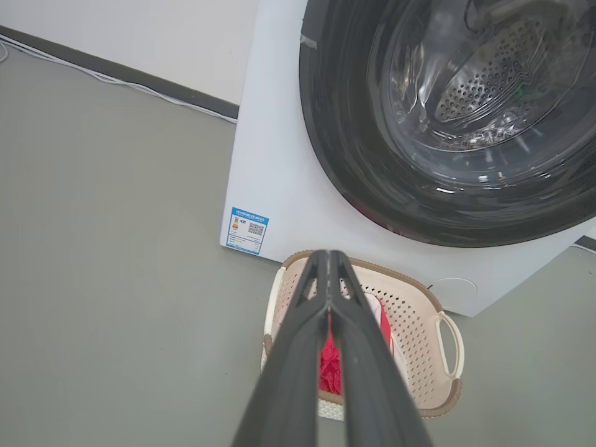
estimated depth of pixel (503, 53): 0.344 m
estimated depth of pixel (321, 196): 0.478 m
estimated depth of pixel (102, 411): 0.409 m
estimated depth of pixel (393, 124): 0.395 m
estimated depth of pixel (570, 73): 0.335 m
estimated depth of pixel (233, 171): 0.474 m
